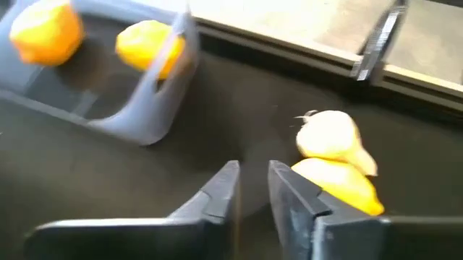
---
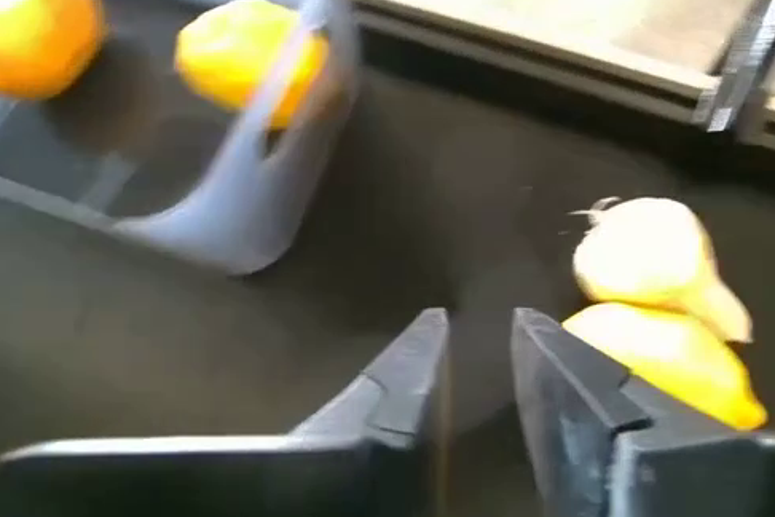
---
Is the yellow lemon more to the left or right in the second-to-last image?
Left
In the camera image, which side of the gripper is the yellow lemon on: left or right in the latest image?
Left
